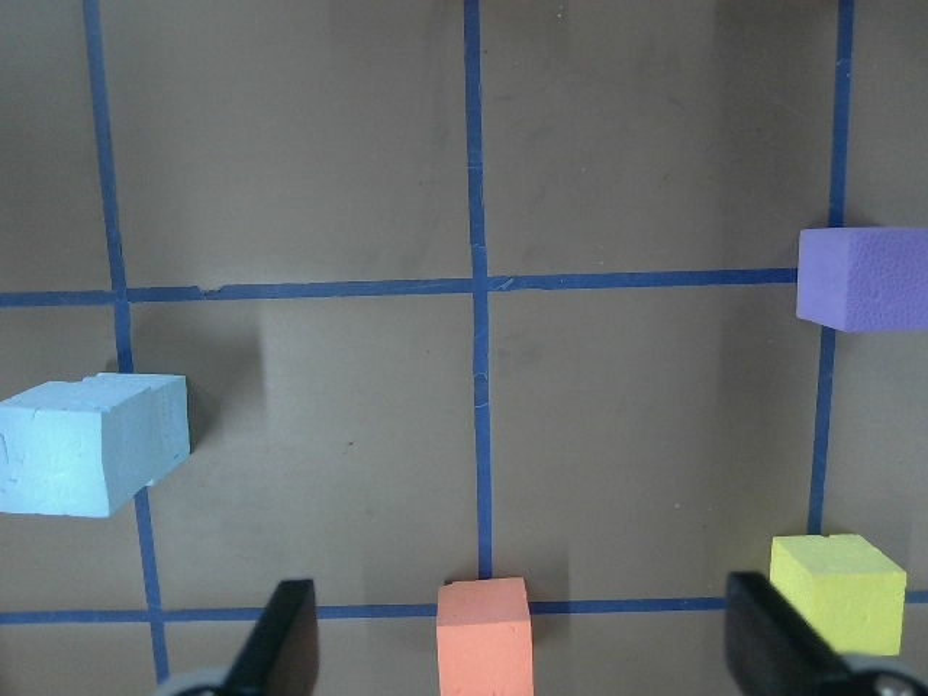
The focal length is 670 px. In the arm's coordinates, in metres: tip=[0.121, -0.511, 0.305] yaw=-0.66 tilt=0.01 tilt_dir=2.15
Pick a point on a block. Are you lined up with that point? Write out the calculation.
Block: pixel (84, 442)
Spot straight below the gripper: (489, 383)
Error right in the image ~ -0.220 m
Error up in the image ~ -0.009 m
Image right, in the arm's axes = (cos(yaw), sin(yaw)) = (cos(-0.66), sin(-0.66)) = (0.790, -0.613)
Image up, in the arm's axes = (-sin(yaw), cos(yaw)) = (0.613, 0.790)
Move = error right * image right + error up * image up = -0.220 * (0.790, -0.613) + (-0.009) * (0.613, 0.790) = (-0.179, 0.128) m
Target = tip + move = (0.121, -0.511) + (-0.179, 0.128) = (-0.058, -0.383) m
Length of the move = sqrt((-0.179)**2 + 0.128**2) = 0.220 m
Lined up (within 0.02 m)? 0.220 >= 0.02, so no
